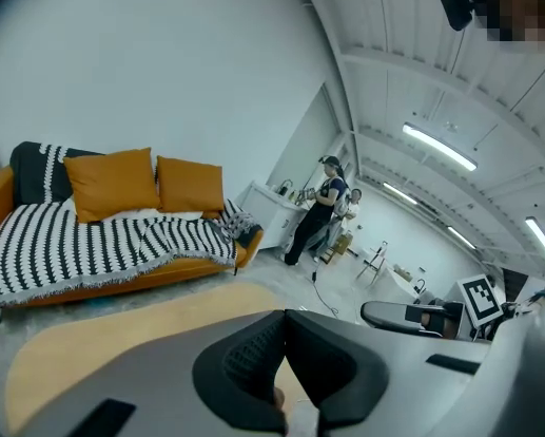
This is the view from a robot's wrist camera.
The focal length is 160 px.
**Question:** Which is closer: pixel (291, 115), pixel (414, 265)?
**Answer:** pixel (291, 115)

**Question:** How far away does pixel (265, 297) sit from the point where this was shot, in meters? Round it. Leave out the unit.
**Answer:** 0.7

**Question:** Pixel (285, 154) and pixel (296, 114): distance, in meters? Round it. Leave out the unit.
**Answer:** 0.7

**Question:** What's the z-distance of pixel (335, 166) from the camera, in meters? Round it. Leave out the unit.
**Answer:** 2.2

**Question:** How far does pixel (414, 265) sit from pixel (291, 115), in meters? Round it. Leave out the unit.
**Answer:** 6.2

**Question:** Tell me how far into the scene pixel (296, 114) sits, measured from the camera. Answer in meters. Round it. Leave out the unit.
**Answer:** 1.9

